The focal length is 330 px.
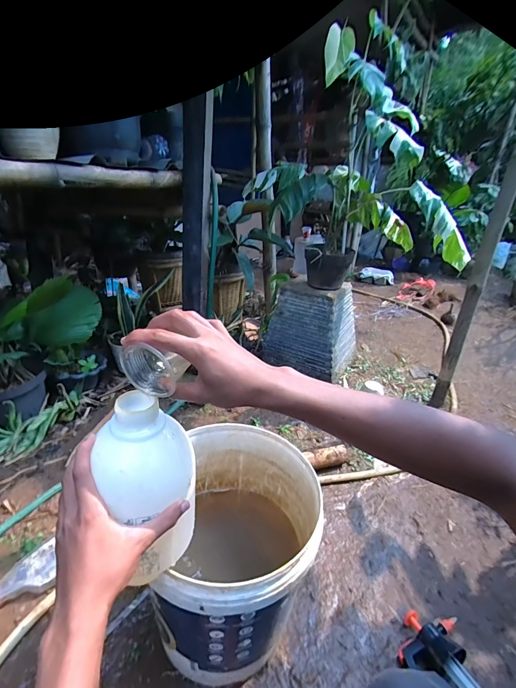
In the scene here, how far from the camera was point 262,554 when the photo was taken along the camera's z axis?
0.734m

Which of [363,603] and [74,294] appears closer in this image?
[363,603]

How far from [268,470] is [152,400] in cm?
43.6

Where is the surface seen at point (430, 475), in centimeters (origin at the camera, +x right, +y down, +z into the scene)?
(17.0, 12.9, 32.9)

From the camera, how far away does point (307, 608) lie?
74.1cm

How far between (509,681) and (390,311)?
2.318 meters

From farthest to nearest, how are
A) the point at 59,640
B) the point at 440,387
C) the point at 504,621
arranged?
the point at 440,387, the point at 504,621, the point at 59,640

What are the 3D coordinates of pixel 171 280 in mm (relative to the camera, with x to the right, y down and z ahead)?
(-492, -363, 1892)

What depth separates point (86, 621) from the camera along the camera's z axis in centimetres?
28.7

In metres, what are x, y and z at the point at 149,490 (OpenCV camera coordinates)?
(-0.119, 0.161, 0.367)

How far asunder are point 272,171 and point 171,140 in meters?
0.416

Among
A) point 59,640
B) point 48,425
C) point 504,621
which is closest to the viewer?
point 59,640

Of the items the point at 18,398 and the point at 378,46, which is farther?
the point at 378,46

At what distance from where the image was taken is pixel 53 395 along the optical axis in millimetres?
1222

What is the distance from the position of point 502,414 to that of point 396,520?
0.804 m

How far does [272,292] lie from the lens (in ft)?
5.684

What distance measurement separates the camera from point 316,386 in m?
0.353

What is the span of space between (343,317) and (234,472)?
1.043 m

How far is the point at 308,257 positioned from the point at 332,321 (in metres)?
0.313

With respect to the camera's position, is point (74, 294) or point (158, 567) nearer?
point (158, 567)

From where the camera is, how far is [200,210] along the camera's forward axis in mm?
1234

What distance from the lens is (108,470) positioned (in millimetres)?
359

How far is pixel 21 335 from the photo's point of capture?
3.718 ft
